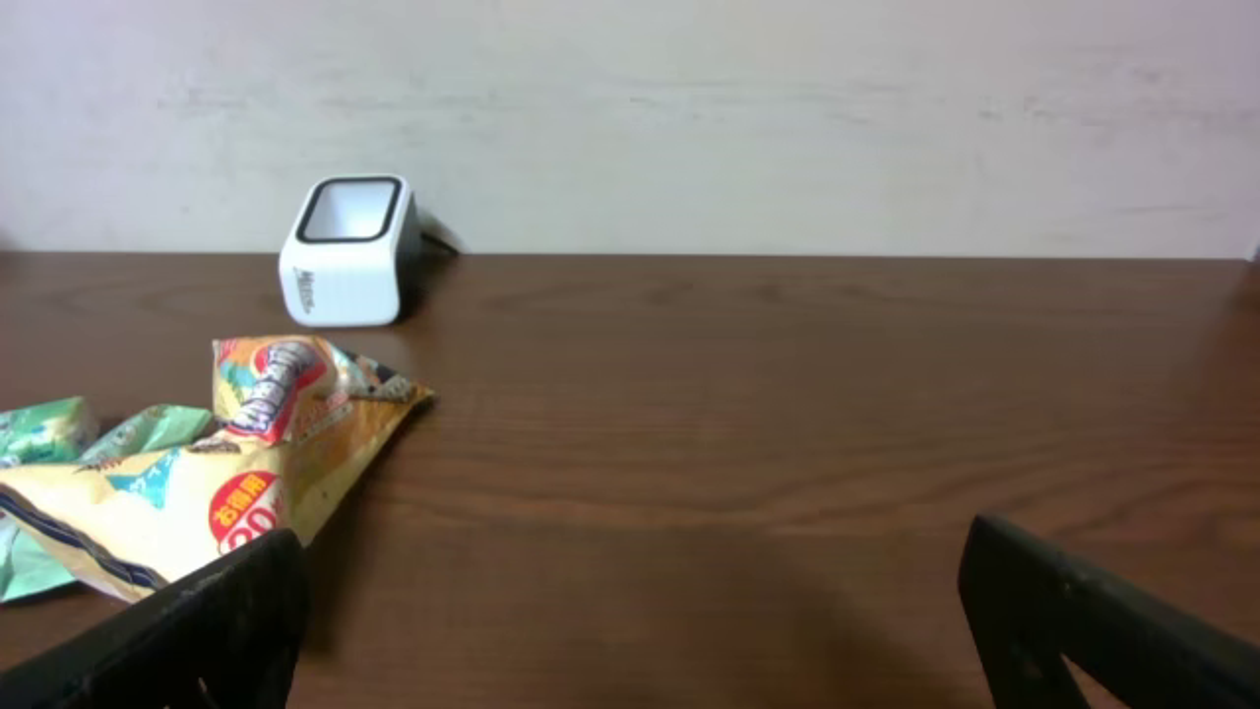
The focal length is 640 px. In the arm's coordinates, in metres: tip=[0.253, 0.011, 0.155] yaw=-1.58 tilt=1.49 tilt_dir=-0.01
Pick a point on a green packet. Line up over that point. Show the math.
Green packet: pixel (50, 430)
Spot straight below the gripper: below the picture
Error right in the picture ≈ -0.307 m
Error up in the picture ≈ 0.203 m
Picture right, in the arm's axes = (cos(yaw), sin(yaw)) = (cos(-1.58), sin(-1.58)) = (-0.009, -1.000)
Picture up, in the arm's axes = (-sin(yaw), cos(yaw)) = (1.000, -0.009)
Move = error right × picture right + error up × picture up = -0.307 × (-0.009, -1.000) + 0.203 × (1.000, -0.009) = (0.206, 0.305) m
New position = tip + move = (0.253, 0.011) + (0.206, 0.305) = (0.459, 0.316) m
Distance to move = √(0.206² + 0.305²) = 0.368 m
Lined up before moving (within 0.02 m)? 0.368 ≥ 0.02, so no
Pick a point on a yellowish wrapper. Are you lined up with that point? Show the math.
Yellowish wrapper: pixel (142, 515)
Spot straight below the gripper: below the picture
Error right in the picture ≈ -0.175 m
Error up in the picture ≈ 0.102 m
Picture right, in the arm's axes = (cos(yaw), sin(yaw)) = (cos(-1.58), sin(-1.58)) = (-0.009, -1.000)
Picture up, in the arm's axes = (-sin(yaw), cos(yaw)) = (1.000, -0.009)
Move = error right × picture right + error up × picture up = -0.175 × (-0.009, -1.000) + 0.102 × (1.000, -0.009) = (0.104, 0.174) m
New position = tip + move = (0.253, 0.011) + (0.104, 0.174) = (0.357, 0.185) m
Distance to move = √(0.104² + 0.174²) = 0.203 m
Lined up (within 0.02 m)? 0.203 ≥ 0.02, so no
